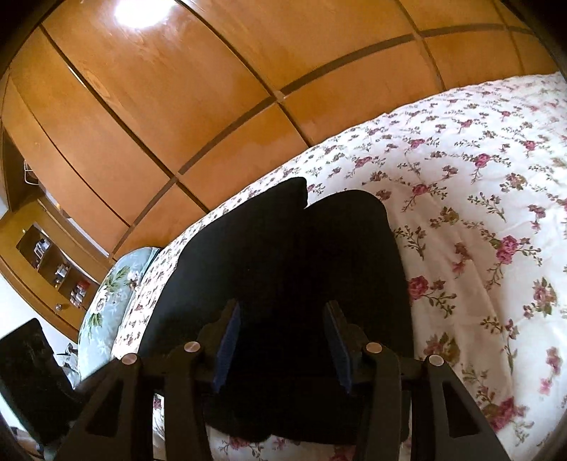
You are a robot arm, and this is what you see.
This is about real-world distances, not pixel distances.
The distance of pixel [400, 261] from pixel [347, 155] is about 0.24 m.
The distance of pixel [383, 287] from pixel [315, 139] is about 0.44 m.
The distance of pixel [382, 153] from pixel [379, 99] is about 0.24 m.
Measured from the camera, pixel [315, 139] is 0.48 m away.
In this image, the depth of pixel [400, 261] is roughly 0.16 m.
